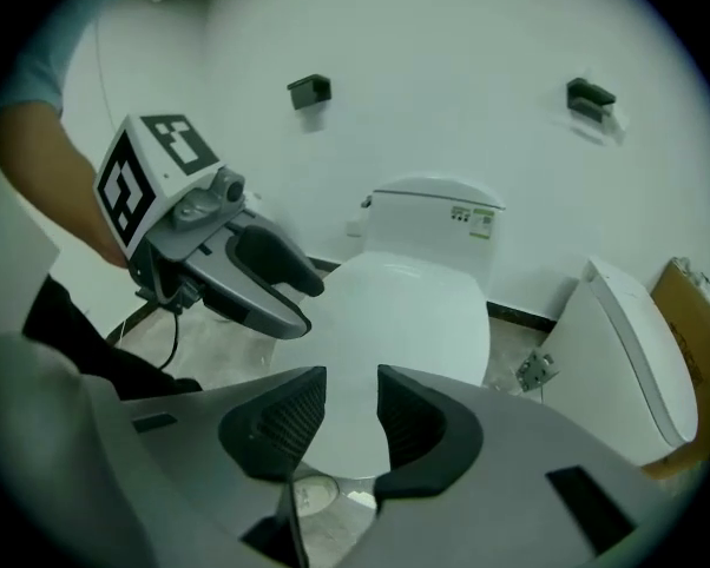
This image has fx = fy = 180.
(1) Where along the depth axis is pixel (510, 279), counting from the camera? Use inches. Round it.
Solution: ~27 in
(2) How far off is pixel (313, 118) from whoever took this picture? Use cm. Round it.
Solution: ~64 cm
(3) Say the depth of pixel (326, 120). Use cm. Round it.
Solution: ~64 cm
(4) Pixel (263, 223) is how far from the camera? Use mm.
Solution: ~160 mm
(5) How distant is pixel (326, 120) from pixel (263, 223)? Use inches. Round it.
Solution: ~33 in
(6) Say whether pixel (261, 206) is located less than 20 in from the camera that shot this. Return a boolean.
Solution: false
